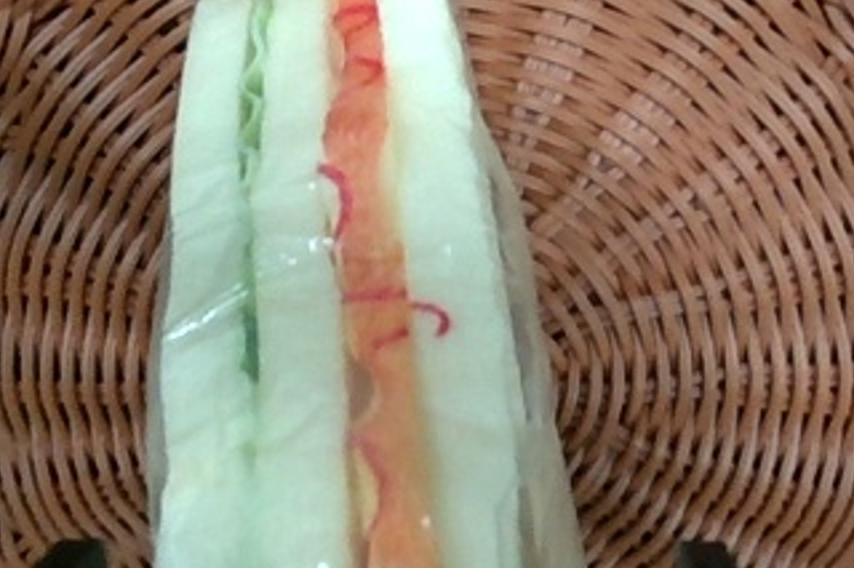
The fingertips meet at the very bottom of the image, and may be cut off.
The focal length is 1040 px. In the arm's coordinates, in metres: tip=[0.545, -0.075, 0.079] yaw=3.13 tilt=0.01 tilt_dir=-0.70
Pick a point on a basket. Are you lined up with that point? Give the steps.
Basket: at (847, 62)
Spot straight below the gripper: (400, 566)
Error right in the image ≈ 0.089 m
Error up in the image ≈ 0.077 m
Image right, in the arm's axes = (cos(yaw), sin(yaw)) = (cos(3.13), sin(3.13)) = (-1.000, 0.012)
Image up, in the arm's axes = (-sin(yaw), cos(yaw)) = (-0.012, -1.000)
Move = error right × image right + error up × image up = 0.089 × (-1.000, 0.012) + 0.077 × (-0.012, -1.000) = (-0.090, -0.076) m
New position = tip + move = (0.545, -0.075) + (-0.090, -0.076) = (0.455, -0.151) m
Length of the move = √((-0.090)² + (-0.076)²) = 0.118 m
Lined up (within 0.02 m)? 0.118 ≥ 0.02, so no
